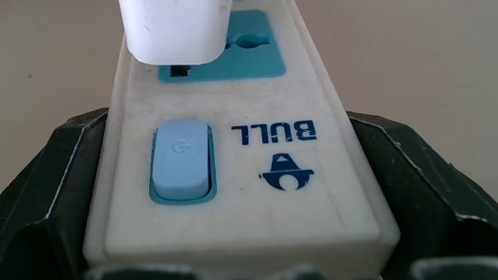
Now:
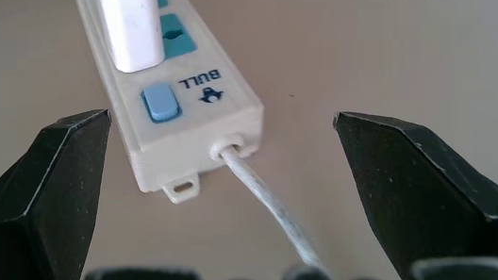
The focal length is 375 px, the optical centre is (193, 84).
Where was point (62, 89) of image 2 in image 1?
[87, 100]
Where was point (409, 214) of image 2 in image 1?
on the gripper
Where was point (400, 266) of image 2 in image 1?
on the gripper
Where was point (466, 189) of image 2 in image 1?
on the gripper
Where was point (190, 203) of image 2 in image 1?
out of view
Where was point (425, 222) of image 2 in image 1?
on the gripper
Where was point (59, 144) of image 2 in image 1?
on the gripper
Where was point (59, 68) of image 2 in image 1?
[90, 70]
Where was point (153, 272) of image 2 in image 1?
on the gripper
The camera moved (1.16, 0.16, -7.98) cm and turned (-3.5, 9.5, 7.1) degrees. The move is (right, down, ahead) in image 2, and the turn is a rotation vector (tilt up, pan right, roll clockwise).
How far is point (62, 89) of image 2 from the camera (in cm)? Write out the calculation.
Same point in image 1: (87, 100)
Lens distortion: small
Without the rotation = (87, 100) rotated by (3.5, -9.5, -7.1) degrees = (18, 95)
Shift in x = 18 - 62 = -44 px
Pixels from centre = 18 - 193 = -175 px
Depth = (focal length * move right - pixels from centre * move ahead) / shift = (375 * 1.16 - (-175) * (-7.98)) / (-44) = (435 - 1396.5) / (-44) = -961.5 / (-44) = 21.9 cm
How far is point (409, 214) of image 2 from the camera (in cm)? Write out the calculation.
Same point in image 1: it moves with the camera, so can't triangulate
Estimated depth ≈ 7.2 cm
